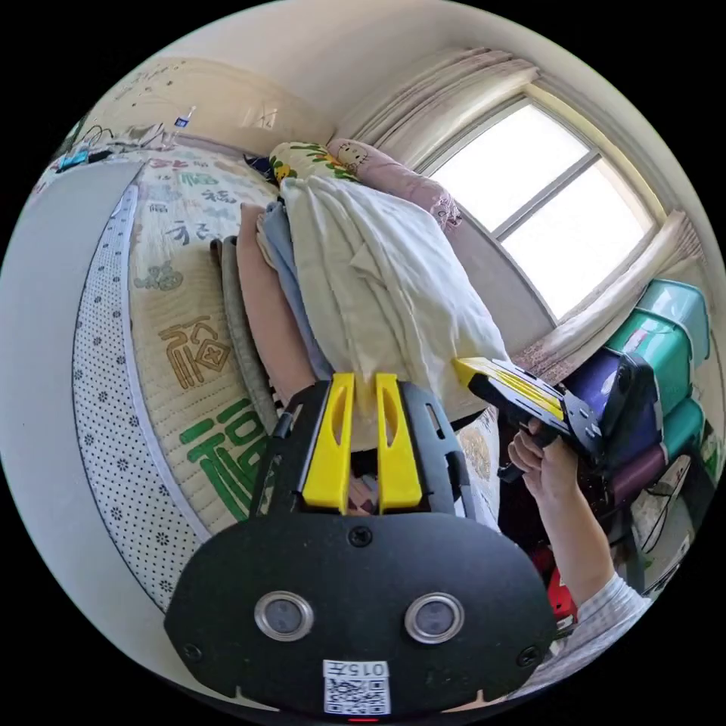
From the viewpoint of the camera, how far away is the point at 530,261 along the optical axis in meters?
0.927

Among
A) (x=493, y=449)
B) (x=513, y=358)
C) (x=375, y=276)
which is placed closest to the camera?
(x=375, y=276)

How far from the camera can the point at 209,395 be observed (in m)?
0.145

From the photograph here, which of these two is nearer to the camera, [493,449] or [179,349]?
[179,349]

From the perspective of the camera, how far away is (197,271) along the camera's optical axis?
192mm

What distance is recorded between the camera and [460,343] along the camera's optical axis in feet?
0.523

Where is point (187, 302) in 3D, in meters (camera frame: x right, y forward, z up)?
(-0.187, 0.168, 0.071)

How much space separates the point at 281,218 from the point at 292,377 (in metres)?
0.152

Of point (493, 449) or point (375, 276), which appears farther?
point (493, 449)

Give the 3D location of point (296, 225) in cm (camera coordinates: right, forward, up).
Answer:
(-5.8, 14.7, 12.1)

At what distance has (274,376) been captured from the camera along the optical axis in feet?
0.499

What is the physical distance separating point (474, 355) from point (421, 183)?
0.857 meters

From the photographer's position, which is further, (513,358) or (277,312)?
(513,358)

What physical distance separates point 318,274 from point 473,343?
0.135 m

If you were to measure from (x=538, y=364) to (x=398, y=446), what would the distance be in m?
1.107

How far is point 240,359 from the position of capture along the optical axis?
0.533 feet

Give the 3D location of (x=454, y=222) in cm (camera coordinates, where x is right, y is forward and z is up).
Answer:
(43.4, 84.2, 72.8)

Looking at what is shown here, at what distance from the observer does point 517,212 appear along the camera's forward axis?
846 millimetres

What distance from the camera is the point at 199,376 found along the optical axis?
0.478 ft

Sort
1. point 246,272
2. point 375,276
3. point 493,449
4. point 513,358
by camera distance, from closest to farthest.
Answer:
point 375,276 → point 246,272 → point 493,449 → point 513,358

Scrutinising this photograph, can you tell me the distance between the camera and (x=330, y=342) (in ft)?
0.467

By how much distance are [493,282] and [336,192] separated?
1.104 m
